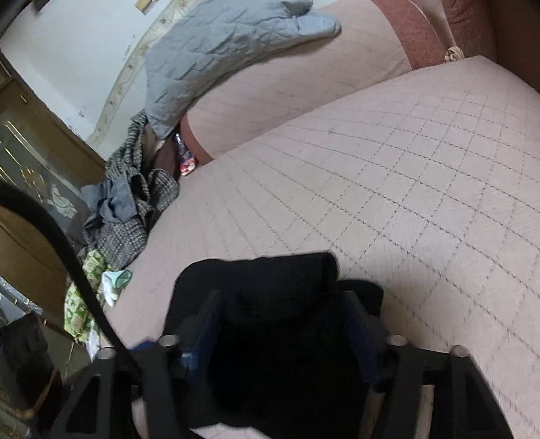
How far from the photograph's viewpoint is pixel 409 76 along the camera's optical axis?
32.7 centimetres

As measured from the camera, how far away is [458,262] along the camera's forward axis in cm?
12.2

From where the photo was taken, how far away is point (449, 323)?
0.102m

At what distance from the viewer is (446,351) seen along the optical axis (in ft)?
0.301

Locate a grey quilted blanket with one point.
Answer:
(221, 38)

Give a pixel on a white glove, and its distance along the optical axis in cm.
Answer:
(115, 282), 48.5 cm

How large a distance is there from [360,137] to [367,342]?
0.286 metres

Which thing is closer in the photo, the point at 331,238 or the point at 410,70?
the point at 331,238

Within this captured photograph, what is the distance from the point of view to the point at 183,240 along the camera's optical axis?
1.441 feet

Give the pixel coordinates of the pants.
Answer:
[276, 308]

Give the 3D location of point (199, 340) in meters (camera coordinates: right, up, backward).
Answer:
(-0.028, -0.046, -0.076)

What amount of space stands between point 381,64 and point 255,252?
46.3cm

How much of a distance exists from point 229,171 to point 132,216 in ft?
1.131

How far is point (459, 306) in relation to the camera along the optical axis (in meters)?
0.104

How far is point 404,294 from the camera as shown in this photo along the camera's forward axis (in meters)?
0.139

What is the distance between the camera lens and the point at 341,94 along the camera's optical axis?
447mm

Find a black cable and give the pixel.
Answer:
(54, 234)

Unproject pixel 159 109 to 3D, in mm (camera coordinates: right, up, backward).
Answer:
(-370, 373, -633)

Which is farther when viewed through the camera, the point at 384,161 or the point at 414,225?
the point at 384,161

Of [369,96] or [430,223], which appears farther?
[369,96]

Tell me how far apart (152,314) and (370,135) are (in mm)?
457
